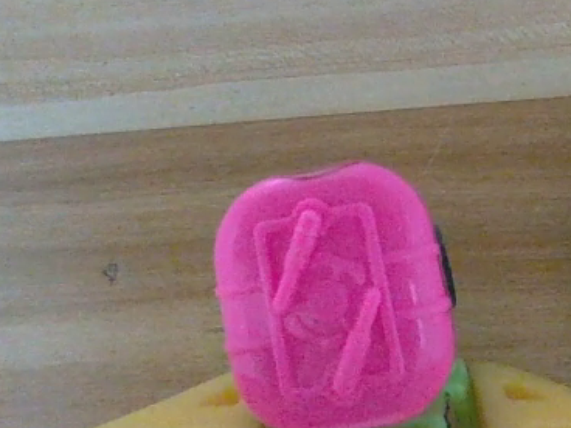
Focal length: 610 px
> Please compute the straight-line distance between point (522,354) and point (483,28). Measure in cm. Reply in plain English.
Measured point to point, point (522,354) and point (483,28) are 6.8 centimetres apart.
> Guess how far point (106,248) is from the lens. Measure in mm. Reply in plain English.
The estimated depth of point (106,248) from the camera is 126 millimetres.
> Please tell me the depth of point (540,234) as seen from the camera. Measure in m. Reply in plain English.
Point (540,234) has a depth from the camera of 0.107 metres.
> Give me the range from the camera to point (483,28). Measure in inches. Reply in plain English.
From the lens, point (483,28) is about 4.9 inches away.
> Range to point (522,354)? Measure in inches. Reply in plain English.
Point (522,354) sits 4.0 inches from the camera.
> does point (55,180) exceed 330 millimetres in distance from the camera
no
